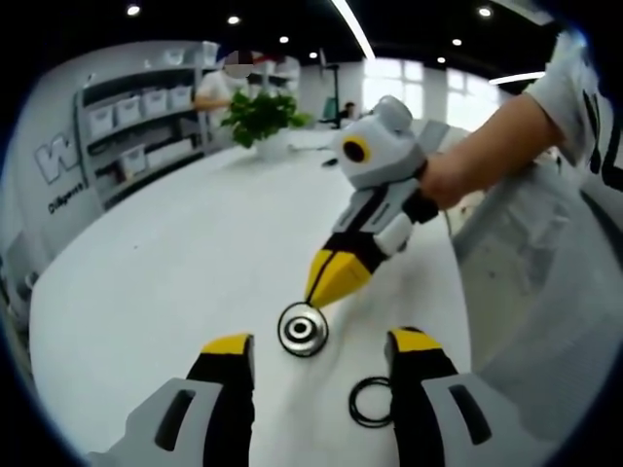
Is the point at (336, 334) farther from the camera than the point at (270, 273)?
No.

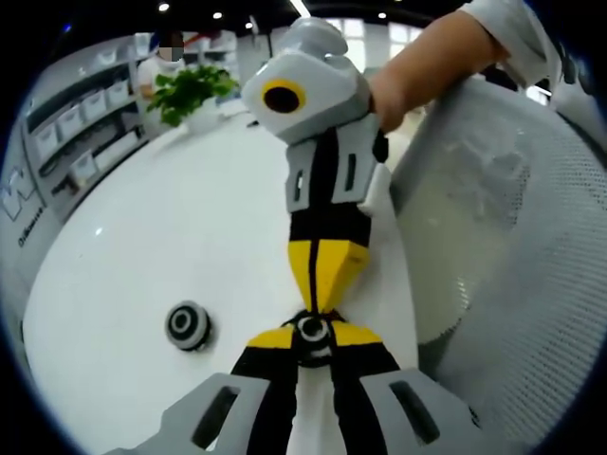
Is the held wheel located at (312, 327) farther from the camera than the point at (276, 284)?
No.

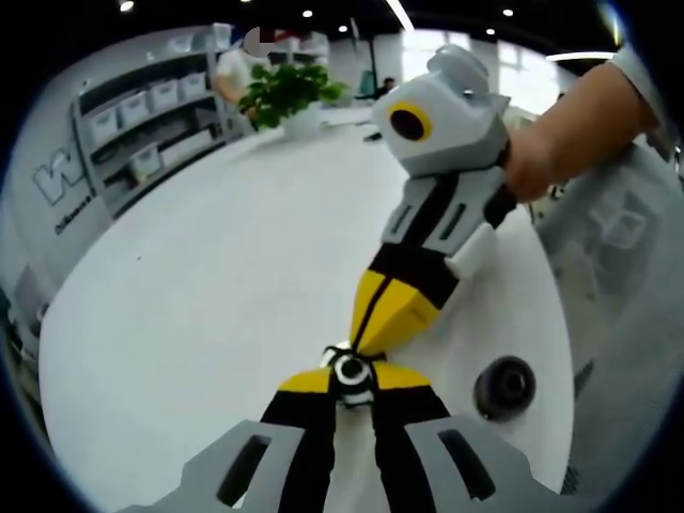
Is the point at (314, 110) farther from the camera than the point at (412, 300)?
Yes.

